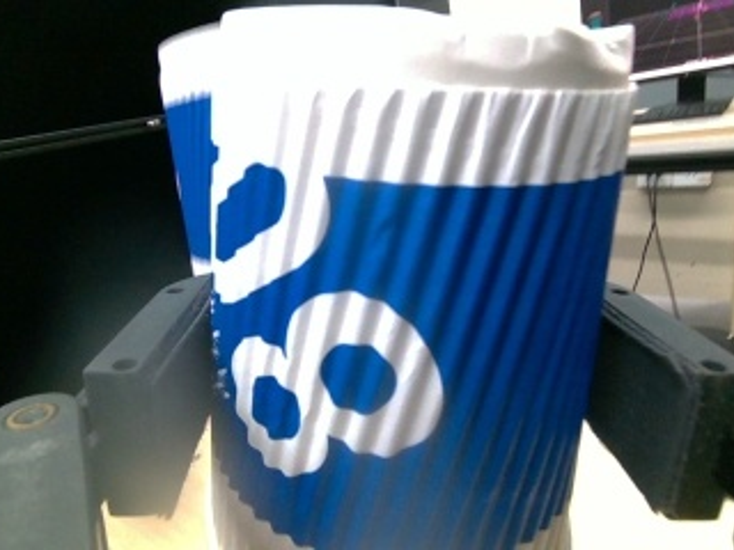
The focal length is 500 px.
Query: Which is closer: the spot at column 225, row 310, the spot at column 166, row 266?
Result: spot at column 225, row 310
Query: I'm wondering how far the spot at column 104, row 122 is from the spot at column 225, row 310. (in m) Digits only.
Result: 1.394
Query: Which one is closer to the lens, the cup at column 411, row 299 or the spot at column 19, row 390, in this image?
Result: cup at column 411, row 299
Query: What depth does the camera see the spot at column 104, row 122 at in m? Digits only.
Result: 1.236
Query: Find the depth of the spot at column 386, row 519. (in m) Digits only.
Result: 0.064
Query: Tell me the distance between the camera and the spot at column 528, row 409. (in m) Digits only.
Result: 0.065
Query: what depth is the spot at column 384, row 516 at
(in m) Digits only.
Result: 0.064
